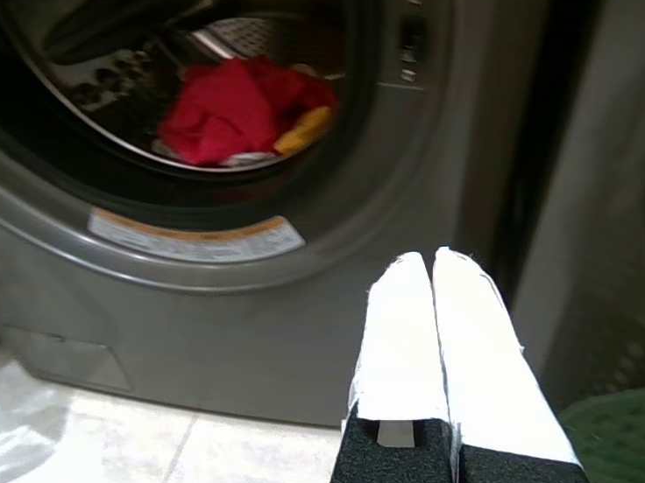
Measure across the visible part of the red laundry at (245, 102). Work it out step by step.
Real size ≈ 10.1 cm
Edges: (238, 59), (253, 151)
Apparent size = √((253 − 238)² + (151 − 59)²) = 93 px
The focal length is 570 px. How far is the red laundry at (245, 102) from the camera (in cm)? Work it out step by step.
Distance from the camera = focal length × real size / apparent size = 570 × 10.1 / 93 = 61.9 cm
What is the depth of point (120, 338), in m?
0.709
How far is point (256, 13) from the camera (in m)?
0.916
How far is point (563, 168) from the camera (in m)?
0.448
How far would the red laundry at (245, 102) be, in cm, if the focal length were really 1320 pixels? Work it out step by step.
Distance from the camera = focal length × real size / apparent size = 1320 × 10.1 / 93 = 143.4 cm
